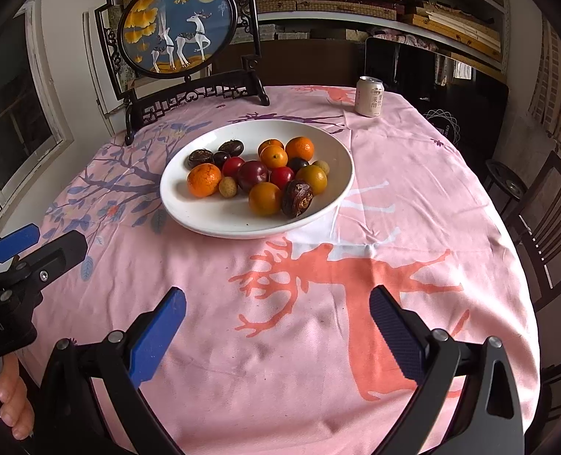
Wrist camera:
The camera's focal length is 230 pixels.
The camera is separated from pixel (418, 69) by 171cm.
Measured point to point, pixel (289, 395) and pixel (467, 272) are 22cm apart.
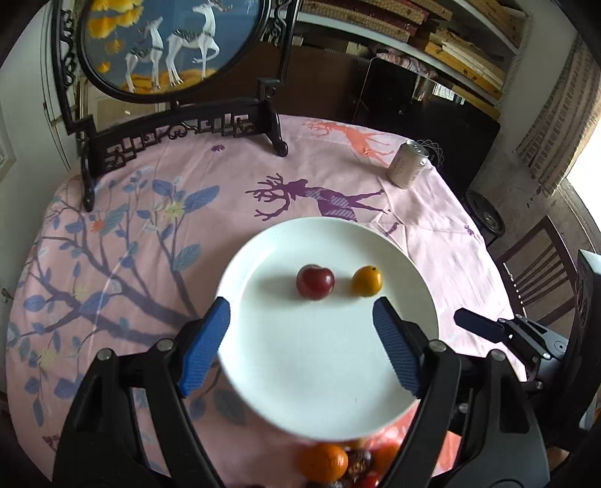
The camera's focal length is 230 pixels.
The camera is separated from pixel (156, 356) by 6cm.
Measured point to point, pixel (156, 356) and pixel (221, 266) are 20cm apart.
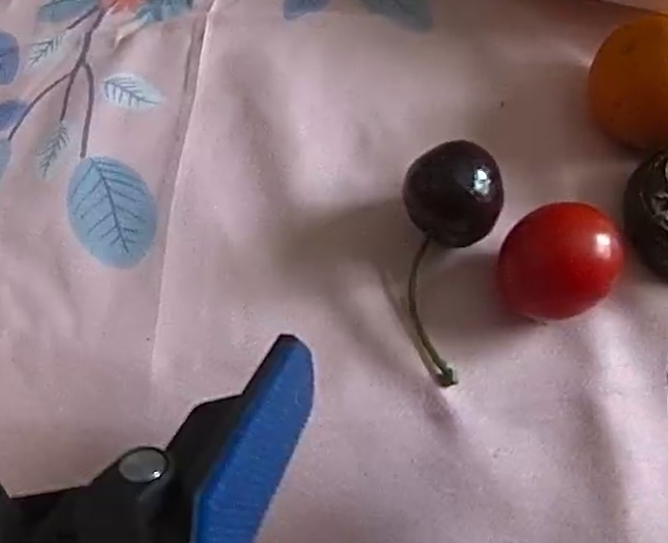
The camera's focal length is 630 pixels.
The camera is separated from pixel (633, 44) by 16cm.
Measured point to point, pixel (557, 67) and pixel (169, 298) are 15cm apart.
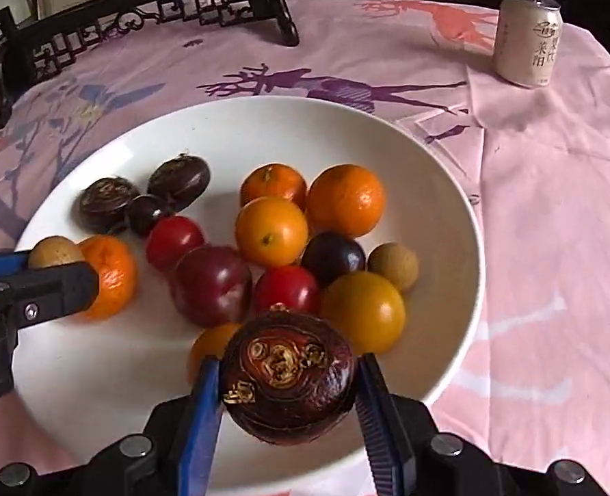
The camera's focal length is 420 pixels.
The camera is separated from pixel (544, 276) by 21cm.
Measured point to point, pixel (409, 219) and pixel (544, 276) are 9cm apart.
